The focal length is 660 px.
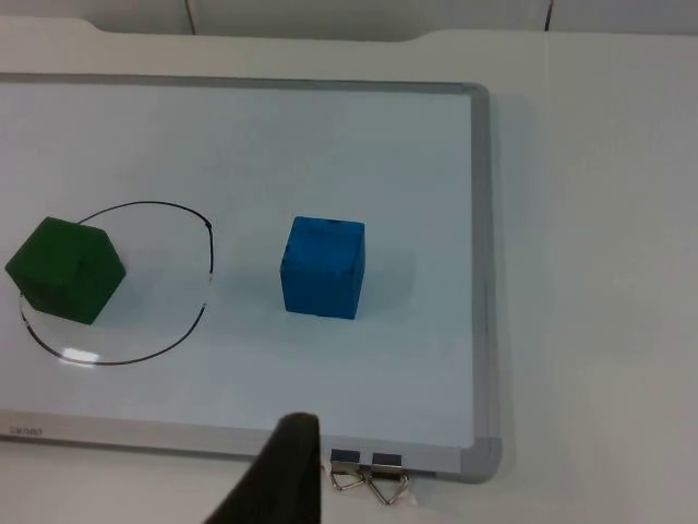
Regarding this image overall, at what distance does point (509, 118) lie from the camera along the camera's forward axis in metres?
0.609

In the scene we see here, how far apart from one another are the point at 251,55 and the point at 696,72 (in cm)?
43.9

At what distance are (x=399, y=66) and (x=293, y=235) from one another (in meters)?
0.307

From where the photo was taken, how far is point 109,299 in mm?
485

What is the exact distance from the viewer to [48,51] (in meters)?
0.721

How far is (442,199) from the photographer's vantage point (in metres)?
0.538

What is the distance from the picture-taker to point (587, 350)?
1.458 ft

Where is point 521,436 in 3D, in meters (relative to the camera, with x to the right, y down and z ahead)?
(0.106, 0.095, 0.407)

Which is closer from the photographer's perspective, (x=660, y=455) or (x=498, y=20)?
(x=660, y=455)

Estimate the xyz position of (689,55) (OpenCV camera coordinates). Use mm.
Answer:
(337, -223, 660)

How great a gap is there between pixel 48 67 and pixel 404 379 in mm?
528

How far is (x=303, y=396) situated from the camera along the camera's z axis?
42.6 centimetres

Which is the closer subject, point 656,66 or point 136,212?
point 136,212

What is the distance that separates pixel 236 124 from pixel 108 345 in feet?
0.821

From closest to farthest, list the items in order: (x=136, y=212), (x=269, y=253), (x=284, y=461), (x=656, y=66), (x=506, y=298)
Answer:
(x=284, y=461) → (x=506, y=298) → (x=269, y=253) → (x=136, y=212) → (x=656, y=66)

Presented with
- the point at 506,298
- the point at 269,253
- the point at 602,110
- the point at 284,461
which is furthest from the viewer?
the point at 602,110

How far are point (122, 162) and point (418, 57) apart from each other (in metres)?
0.312

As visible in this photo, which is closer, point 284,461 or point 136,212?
point 284,461

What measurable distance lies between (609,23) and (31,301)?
24.52 inches

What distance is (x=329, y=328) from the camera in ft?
1.508

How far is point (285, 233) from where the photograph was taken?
52.1cm

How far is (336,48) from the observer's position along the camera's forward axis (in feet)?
2.301

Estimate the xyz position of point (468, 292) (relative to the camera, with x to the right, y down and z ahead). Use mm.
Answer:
(86, 8, 474)
